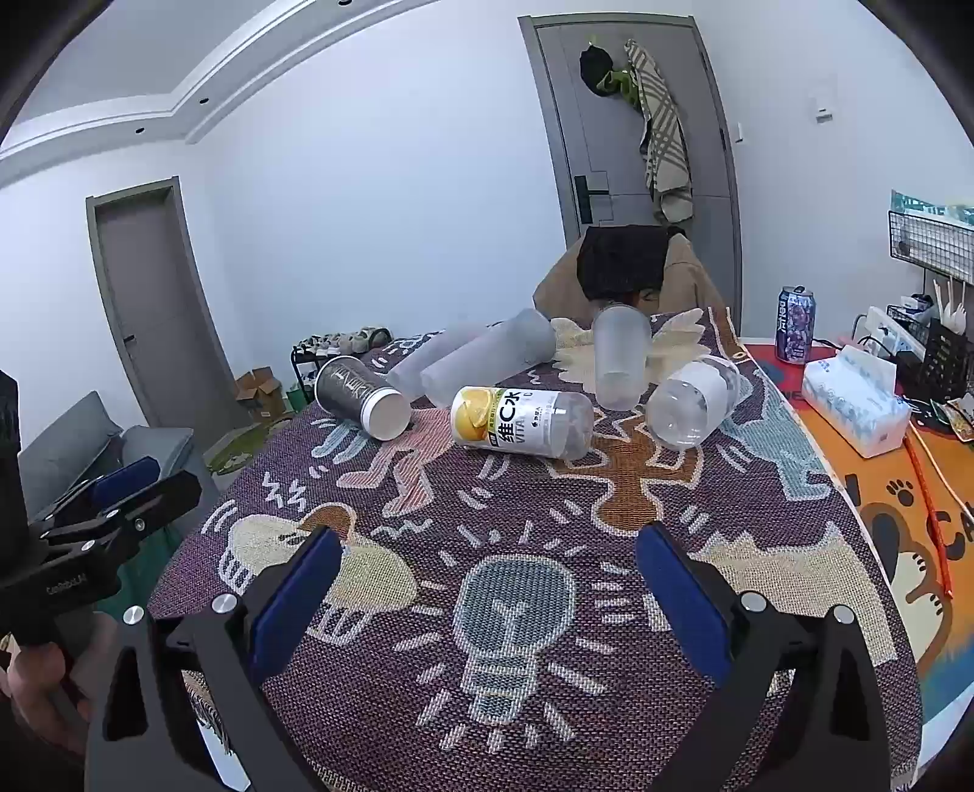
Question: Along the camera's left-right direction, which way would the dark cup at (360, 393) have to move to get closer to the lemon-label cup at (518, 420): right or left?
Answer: right

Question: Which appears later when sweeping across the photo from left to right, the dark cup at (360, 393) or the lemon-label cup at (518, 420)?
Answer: the lemon-label cup

